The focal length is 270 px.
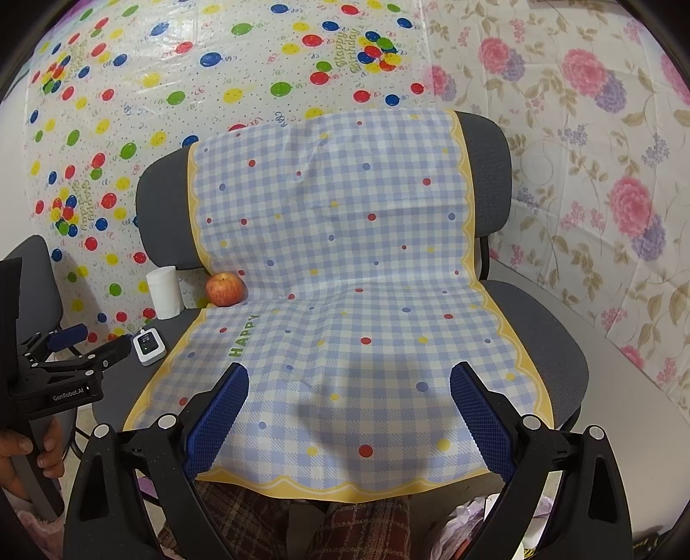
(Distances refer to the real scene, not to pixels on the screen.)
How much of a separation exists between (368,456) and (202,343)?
340mm

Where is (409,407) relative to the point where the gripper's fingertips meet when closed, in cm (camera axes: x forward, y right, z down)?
(14.9, 6.9, 9.3)

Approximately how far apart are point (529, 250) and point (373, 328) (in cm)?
46.1

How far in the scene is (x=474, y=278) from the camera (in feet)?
1.688

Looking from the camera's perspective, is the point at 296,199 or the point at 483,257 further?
the point at 483,257

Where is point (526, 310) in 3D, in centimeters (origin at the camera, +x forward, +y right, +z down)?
(38.9, 31.3, 2.9)

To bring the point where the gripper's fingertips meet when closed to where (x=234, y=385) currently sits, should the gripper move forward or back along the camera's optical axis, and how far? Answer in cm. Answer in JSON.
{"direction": "back", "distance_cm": 3.3}

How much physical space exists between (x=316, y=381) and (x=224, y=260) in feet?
1.153

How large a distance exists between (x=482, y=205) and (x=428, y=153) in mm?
148

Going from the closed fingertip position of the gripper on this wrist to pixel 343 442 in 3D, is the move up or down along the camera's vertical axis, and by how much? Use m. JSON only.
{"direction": "down", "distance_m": 0.125}

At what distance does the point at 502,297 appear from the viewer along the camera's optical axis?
0.435 m

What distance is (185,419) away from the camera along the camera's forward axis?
6.8 centimetres

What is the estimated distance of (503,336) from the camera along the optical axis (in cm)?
35.2

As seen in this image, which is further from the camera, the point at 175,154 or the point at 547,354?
the point at 175,154

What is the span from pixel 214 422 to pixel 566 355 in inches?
16.92

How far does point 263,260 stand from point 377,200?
0.252 meters

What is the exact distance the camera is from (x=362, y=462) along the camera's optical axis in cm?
24.4

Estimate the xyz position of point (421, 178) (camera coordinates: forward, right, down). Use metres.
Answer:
(0.457, 0.140, -0.218)

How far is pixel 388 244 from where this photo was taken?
51.5cm

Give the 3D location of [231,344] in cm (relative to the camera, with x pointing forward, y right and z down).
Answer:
(40.3, -19.0, 8.3)

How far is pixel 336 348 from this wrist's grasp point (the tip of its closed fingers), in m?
0.240

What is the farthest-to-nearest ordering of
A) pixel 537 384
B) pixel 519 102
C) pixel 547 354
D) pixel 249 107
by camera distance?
pixel 249 107 > pixel 519 102 > pixel 547 354 > pixel 537 384

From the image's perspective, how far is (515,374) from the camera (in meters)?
0.288

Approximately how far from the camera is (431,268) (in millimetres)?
531

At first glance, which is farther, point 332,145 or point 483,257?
point 483,257

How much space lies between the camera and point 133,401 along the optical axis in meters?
0.295

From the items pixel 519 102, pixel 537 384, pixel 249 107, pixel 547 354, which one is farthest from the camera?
pixel 249 107
